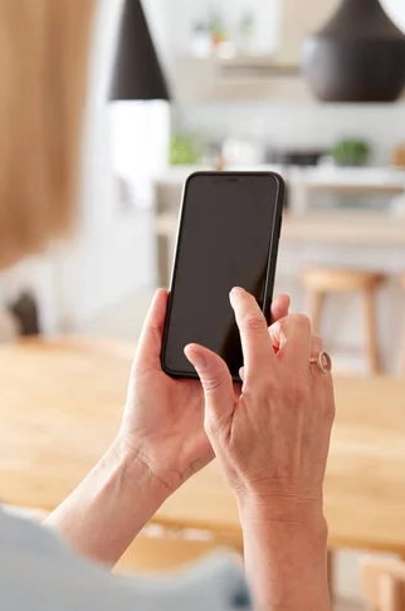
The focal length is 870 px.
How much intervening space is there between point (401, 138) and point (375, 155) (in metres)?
0.25

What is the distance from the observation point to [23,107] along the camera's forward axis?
0.45 metres

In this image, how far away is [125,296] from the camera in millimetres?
6708

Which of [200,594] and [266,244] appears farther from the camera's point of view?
[266,244]

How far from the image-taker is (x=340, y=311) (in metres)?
4.37

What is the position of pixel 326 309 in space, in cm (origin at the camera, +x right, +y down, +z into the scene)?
(63, 2, 438)

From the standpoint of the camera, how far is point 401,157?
22.6 ft

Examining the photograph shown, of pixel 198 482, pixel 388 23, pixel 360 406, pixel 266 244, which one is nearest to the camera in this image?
pixel 266 244

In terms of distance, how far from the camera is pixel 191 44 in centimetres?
743

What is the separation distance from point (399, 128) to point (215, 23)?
1.77 m

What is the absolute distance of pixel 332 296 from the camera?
14.3 ft

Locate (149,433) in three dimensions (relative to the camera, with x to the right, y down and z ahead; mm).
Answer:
(-62, 149, 1019)

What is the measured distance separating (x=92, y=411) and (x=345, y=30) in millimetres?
1317

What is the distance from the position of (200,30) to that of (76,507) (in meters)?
6.83

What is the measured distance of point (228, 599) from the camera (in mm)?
405

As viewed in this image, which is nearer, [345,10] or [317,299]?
[345,10]

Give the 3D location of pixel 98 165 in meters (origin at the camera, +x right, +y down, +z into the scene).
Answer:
(-0.71, -0.96, 5.98)

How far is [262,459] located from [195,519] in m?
0.60

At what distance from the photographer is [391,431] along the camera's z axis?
5.54ft

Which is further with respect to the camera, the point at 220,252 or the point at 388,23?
the point at 388,23

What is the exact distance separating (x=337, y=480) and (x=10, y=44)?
46.0 inches

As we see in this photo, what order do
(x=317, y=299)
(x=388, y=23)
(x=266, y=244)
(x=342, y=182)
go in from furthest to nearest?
1. (x=342, y=182)
2. (x=317, y=299)
3. (x=388, y=23)
4. (x=266, y=244)

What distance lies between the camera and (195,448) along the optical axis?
1.00 metres
